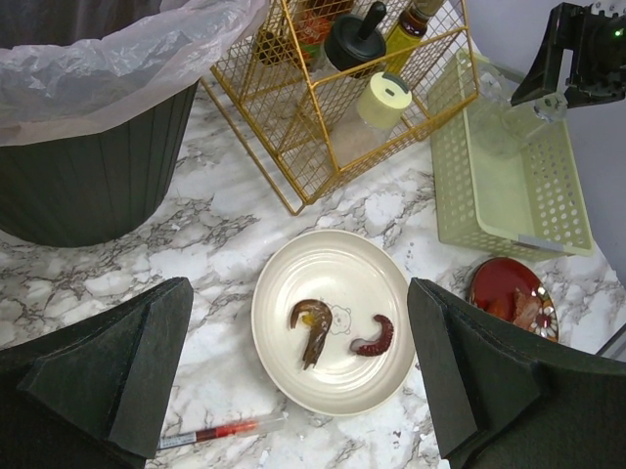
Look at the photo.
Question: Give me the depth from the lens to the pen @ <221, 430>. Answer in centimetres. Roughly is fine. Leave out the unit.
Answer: 35

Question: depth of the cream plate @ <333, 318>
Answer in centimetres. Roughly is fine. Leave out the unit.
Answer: 43

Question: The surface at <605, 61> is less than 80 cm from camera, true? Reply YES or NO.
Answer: YES

